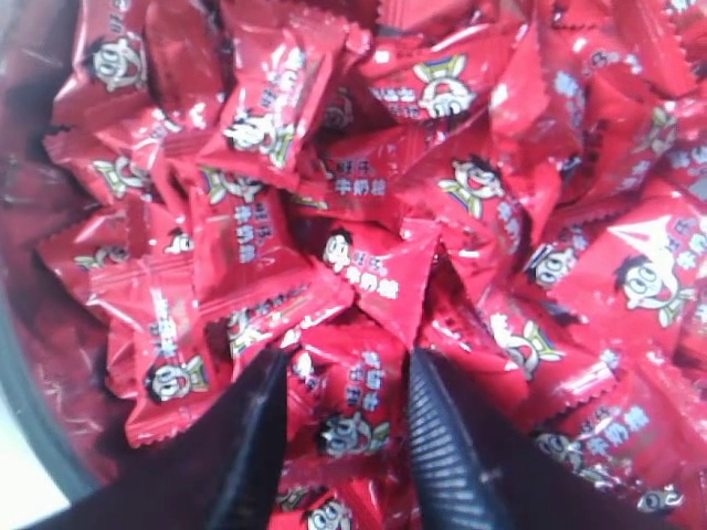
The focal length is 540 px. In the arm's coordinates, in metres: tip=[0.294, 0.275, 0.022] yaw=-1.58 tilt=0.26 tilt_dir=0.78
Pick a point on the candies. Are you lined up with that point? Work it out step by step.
Candies: pixel (351, 424)
Where the gripper would land: (349, 386)
Offset right in the picture ≈ 0.001 m
Offset up in the picture ≈ -0.008 m
Picture right, in the arm's axes = (cos(yaw), sin(yaw)) = (cos(-1.58), sin(-1.58)) = (-0.009, -1.000)
Picture up, in the arm's axes = (-sin(yaw), cos(yaw)) = (1.000, -0.009)
Move = offset right · picture right + offset up · picture up = 0.001 · (-0.009, -1.000) + (-0.008) · (1.000, -0.009) = (-0.008, -0.001) m
New position = tip + move = (0.294, 0.275) + (-0.008, -0.001) = (0.286, 0.274) m
Distance to move = √((-0.008)² + (-0.001)²) = 0.008 m
Lined up (within 0.02 m)? 0.008 < 0.02, so yes
